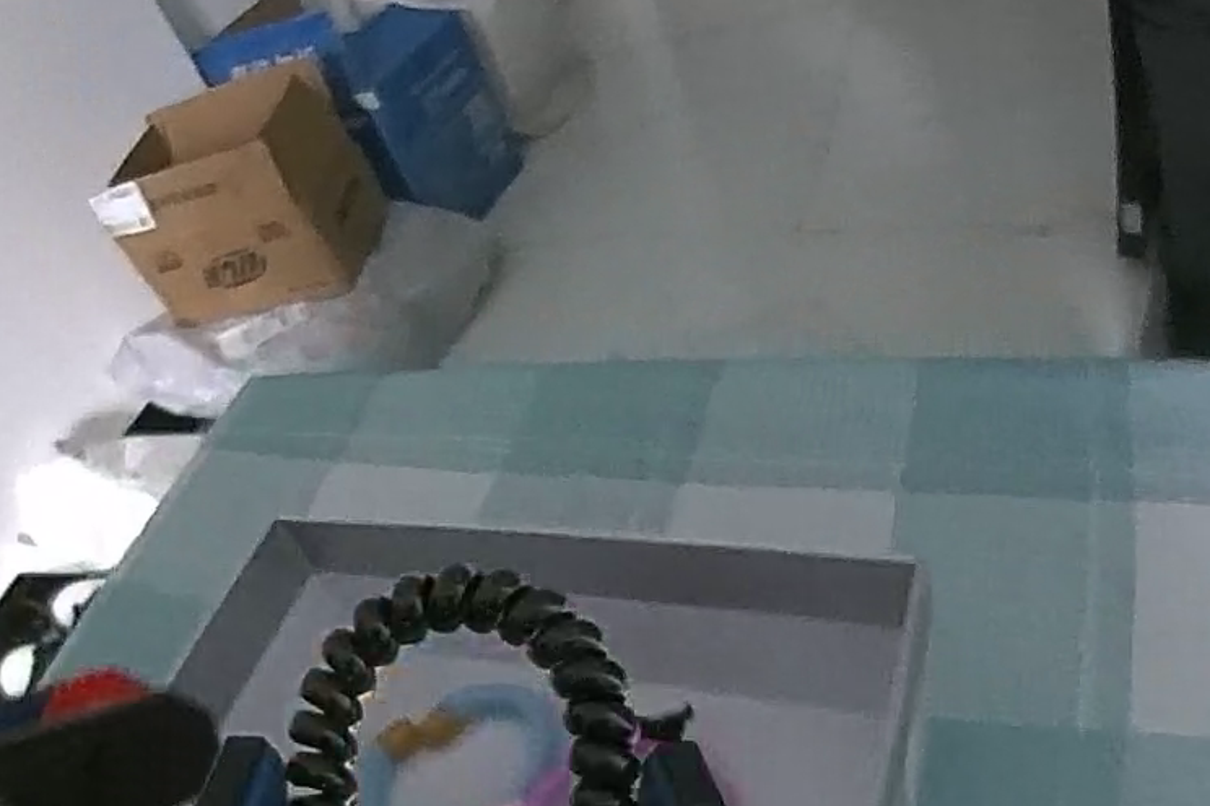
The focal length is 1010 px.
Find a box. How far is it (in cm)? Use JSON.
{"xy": [244, 202], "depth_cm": 103.5}
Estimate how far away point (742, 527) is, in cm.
29.8
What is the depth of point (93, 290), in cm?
116.6
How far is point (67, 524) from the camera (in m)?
1.074
